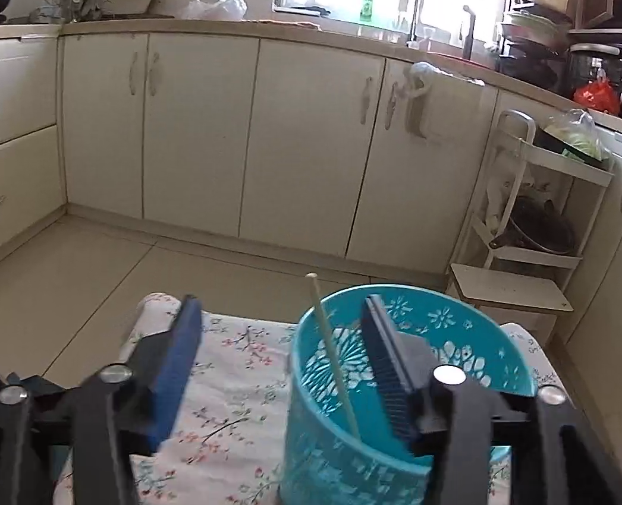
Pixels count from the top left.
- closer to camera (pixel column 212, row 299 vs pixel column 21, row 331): Pixel column 21, row 331
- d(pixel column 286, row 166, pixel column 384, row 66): 17.0 in
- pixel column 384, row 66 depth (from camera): 37.4 in
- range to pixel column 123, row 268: 43.4 in
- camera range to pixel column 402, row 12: 51.6 in
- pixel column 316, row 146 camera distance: 42.7 in
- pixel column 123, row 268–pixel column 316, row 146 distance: 29.3 in
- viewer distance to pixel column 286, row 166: 44.2 in
